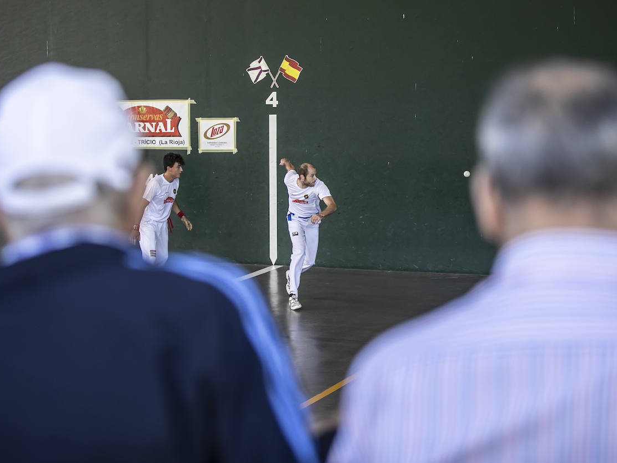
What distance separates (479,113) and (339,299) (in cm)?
338

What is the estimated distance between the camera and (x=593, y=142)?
3.21ft

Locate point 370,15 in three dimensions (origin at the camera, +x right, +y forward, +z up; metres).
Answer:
(0.88, 11.37, 3.10)

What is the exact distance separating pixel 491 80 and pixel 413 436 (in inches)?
413

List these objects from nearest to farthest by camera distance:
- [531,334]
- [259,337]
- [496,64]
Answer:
[531,334]
[259,337]
[496,64]

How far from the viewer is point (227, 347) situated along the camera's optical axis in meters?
1.08

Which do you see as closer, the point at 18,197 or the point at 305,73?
the point at 18,197

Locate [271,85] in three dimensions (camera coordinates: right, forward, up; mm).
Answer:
(-562, 11951, 2204)

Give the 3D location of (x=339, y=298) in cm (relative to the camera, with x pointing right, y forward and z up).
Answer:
(38, 981, -82)

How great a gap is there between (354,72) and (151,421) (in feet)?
35.5

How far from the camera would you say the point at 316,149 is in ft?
38.9

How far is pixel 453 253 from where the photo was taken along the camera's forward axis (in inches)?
447

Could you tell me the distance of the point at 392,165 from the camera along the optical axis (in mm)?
11536

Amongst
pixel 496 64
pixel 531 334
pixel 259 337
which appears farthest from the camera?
pixel 496 64

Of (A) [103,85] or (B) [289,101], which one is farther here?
(B) [289,101]

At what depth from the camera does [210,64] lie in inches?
482

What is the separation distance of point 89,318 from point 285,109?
36.2 ft

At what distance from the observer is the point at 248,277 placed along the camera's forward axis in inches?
431

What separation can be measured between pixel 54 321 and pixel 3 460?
193 mm

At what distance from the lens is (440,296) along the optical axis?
9835mm

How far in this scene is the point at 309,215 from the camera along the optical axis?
9750 mm

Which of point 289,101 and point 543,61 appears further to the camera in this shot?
point 289,101

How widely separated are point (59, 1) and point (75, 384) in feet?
43.5
